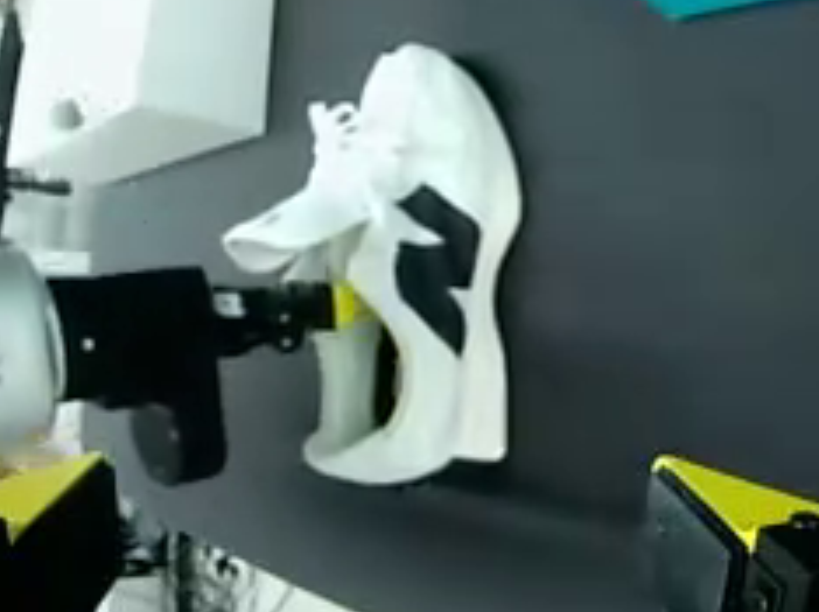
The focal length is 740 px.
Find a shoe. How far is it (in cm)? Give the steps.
Location: (418, 187)
Opposite edges: (335, 110), (469, 459)
Span in pixels = sqrt((469 - 335)^2 + (459 - 110)^2) = 374 px
Physical span ≈ 24.2 cm
Distance = focal length * physical span / span in pixels = 740 * 24.2 / 374 = 47.9 cm
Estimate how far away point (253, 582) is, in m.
1.785
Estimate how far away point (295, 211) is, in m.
0.422
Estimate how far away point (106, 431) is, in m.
0.860
